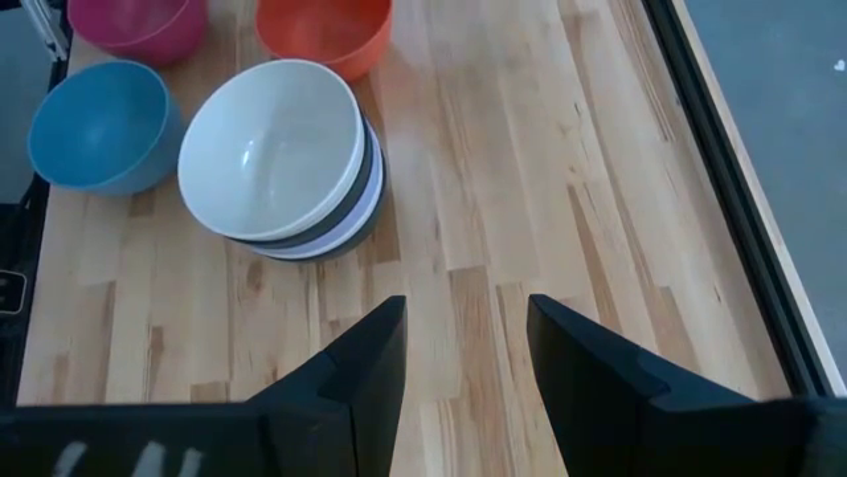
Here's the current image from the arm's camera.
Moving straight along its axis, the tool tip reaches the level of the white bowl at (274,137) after 306 millimeters.
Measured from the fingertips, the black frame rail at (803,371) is 414 millimeters away.
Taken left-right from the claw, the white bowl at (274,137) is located 155 millimeters left.
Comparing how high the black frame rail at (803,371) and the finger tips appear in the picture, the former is lower.
